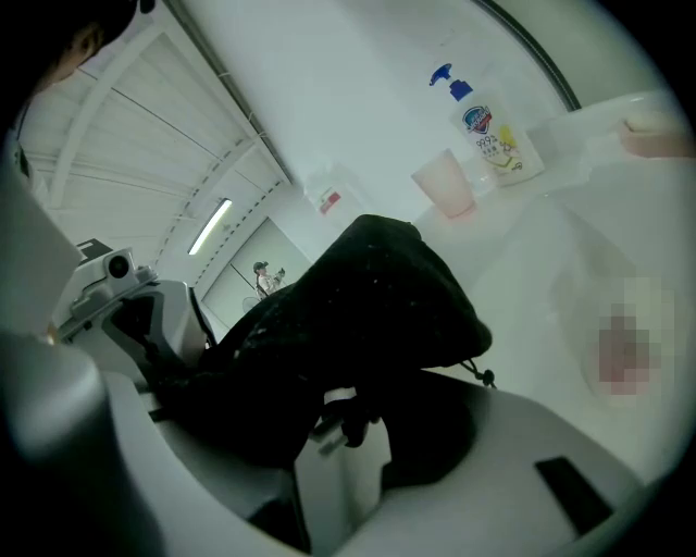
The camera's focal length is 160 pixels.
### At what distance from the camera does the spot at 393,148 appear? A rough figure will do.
It's about 44 cm away.

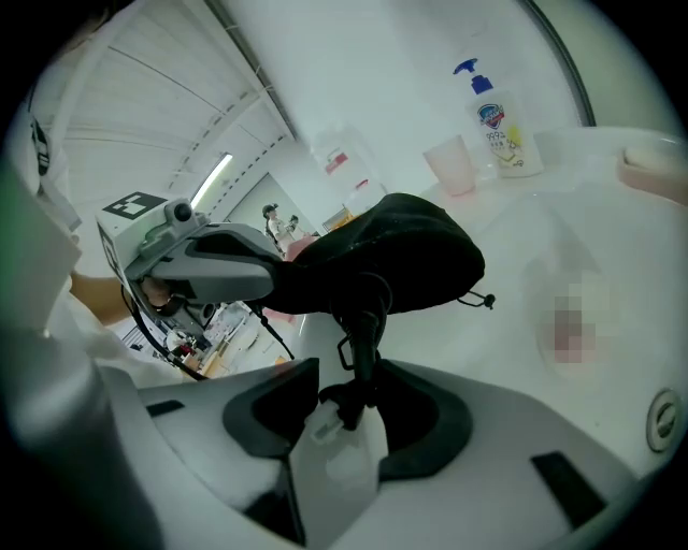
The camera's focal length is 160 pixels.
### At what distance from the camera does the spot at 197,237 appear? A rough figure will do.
It's about 12 cm away.

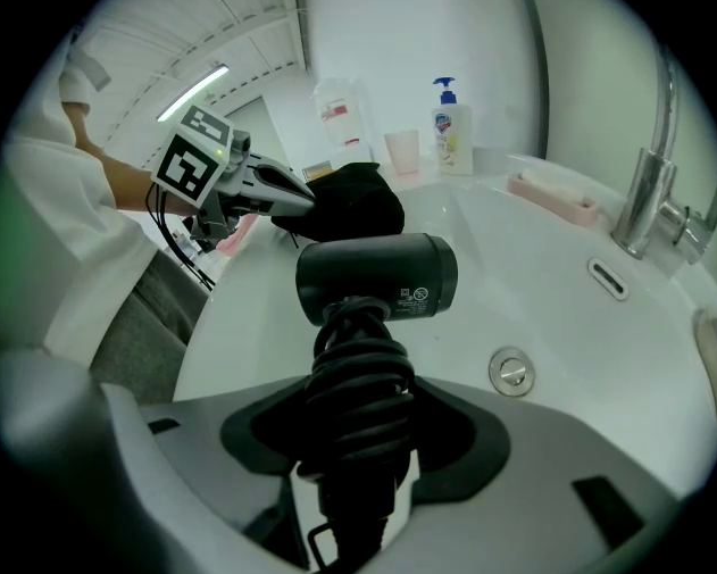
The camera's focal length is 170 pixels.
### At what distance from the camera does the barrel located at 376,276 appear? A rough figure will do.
It's about 12 cm away.

